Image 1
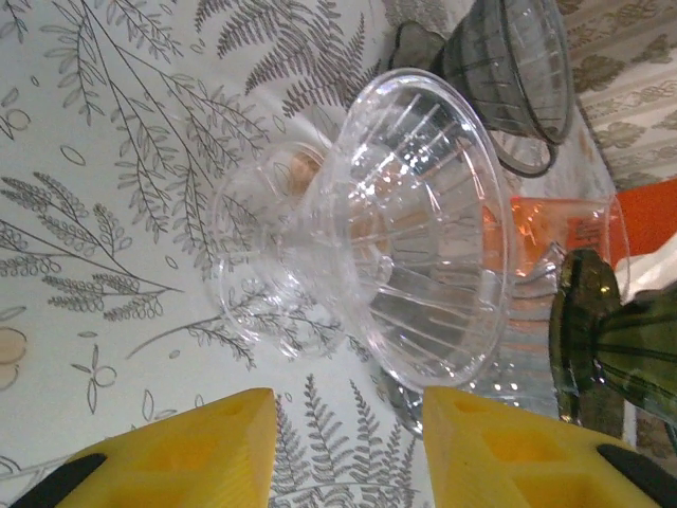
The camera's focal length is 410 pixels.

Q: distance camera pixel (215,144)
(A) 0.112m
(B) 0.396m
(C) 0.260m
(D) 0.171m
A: D
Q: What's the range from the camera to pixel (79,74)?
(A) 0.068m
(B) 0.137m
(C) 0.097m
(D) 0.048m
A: B
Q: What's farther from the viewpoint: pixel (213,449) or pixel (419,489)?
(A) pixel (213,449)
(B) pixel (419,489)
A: B
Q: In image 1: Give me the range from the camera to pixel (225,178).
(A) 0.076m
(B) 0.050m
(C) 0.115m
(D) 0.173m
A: D
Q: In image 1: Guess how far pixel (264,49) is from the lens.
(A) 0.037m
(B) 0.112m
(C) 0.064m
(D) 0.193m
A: D
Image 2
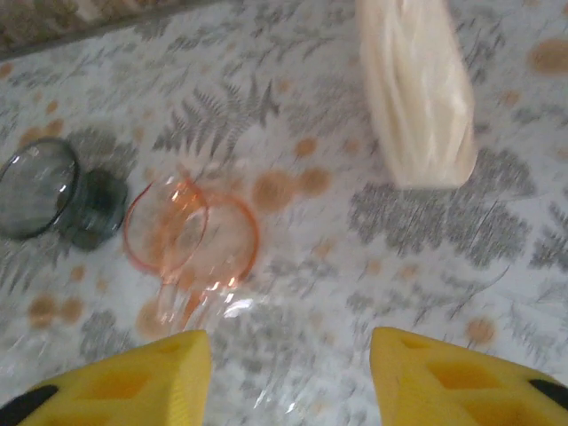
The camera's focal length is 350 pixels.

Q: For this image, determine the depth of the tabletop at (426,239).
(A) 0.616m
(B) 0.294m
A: B
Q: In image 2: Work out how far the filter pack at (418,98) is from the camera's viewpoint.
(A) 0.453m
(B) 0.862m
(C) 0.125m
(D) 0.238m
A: D
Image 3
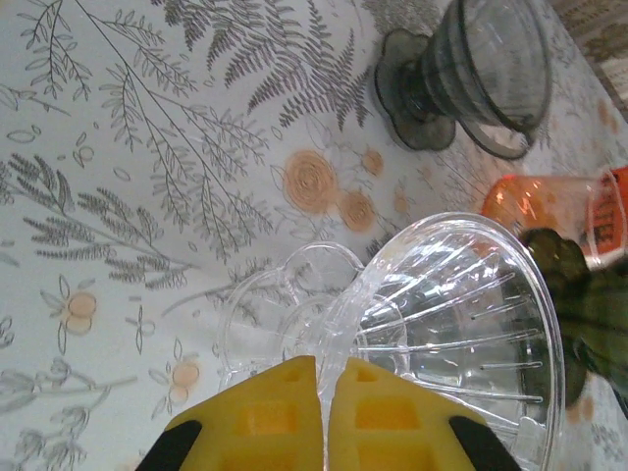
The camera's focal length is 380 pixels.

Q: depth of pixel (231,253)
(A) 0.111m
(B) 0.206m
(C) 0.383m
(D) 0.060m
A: B
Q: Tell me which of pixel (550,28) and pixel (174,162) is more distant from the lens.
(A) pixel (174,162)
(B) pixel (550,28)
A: B
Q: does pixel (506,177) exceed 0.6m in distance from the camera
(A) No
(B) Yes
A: A
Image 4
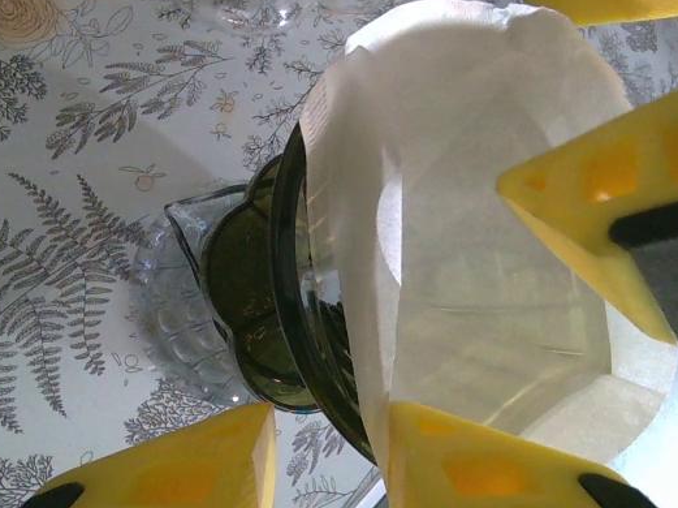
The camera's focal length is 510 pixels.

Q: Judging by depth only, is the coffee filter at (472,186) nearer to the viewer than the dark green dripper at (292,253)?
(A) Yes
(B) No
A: B
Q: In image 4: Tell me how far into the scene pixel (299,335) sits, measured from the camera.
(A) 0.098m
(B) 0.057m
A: A
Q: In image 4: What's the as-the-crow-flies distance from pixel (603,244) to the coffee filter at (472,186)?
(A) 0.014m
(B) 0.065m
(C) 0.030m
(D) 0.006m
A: B
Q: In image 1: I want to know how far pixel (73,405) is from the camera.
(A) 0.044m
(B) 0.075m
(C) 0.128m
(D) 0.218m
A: C
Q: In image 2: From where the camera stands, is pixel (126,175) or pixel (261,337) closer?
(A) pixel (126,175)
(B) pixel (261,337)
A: B
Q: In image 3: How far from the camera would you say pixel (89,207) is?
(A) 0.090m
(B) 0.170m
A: B
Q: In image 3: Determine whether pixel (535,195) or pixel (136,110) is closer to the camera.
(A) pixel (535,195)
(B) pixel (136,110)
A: B
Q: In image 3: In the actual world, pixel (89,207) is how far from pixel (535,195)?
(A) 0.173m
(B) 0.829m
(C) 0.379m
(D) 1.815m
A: C
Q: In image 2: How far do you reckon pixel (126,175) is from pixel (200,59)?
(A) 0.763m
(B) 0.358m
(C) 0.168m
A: C
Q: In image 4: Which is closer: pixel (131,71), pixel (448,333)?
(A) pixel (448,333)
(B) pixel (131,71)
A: A
